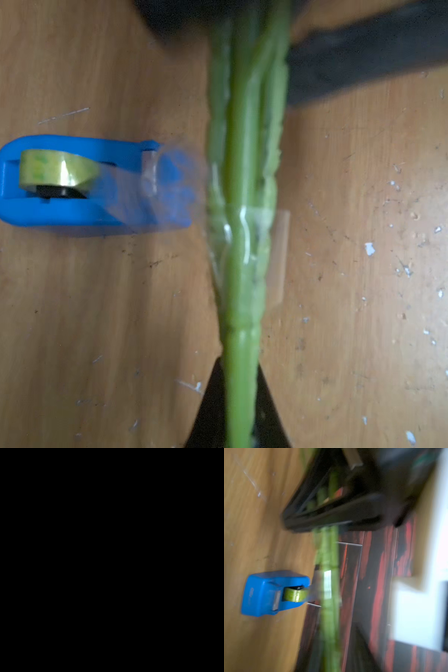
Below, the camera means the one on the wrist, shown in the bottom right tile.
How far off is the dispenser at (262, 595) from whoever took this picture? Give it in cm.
16.9 cm
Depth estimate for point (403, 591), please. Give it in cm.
7.3 cm
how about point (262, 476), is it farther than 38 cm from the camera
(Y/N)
N
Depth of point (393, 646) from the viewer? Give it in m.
0.384 m
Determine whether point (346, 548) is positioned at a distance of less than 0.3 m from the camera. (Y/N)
N
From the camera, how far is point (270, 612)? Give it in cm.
18.0 cm
